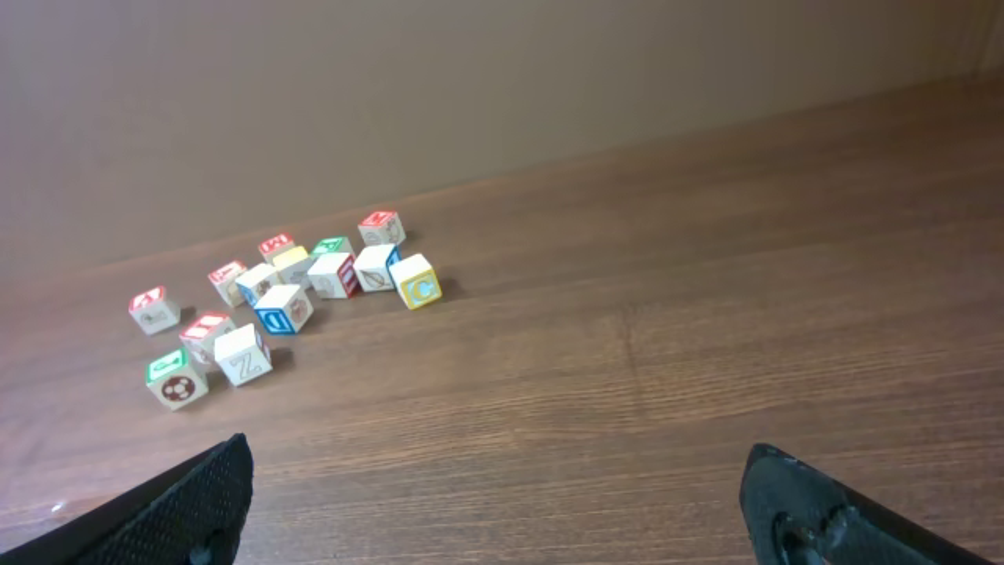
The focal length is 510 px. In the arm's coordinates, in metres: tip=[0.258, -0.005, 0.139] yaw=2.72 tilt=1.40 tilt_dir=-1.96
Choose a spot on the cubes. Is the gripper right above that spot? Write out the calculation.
Cubes: pixel (283, 300)
Where the gripper would land: below the image
Gap right in the image ~ -0.207 m
Gap up in the image ~ 0.274 m
Image right, in the arm's axes = (cos(yaw), sin(yaw)) = (cos(2.72), sin(2.72)) = (-0.912, 0.409)
Image up, in the arm's axes = (-sin(yaw), cos(yaw)) = (-0.409, -0.912)
Move = gap right * image right + gap up * image up = -0.207 * (-0.912, 0.409) + 0.274 * (-0.409, -0.912) = (0.077, -0.335) m
Goal = tip + move = (0.258, -0.005) + (0.077, -0.335) = (0.335, -0.340) m
Length of the move = sqrt(0.077**2 + (-0.335)**2) = 0.344 m
Lined up (within 0.02 m)? 0.344 >= 0.02, so no
